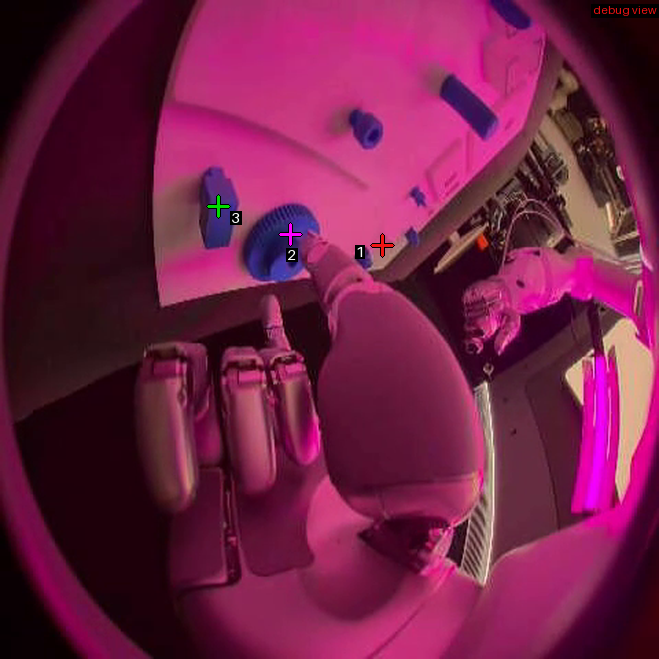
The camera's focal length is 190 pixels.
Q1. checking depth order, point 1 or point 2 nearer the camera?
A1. Should be point 2.

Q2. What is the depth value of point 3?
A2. Somewhere near 2.3 in.

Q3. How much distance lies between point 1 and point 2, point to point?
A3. It comes to 7.6 in.

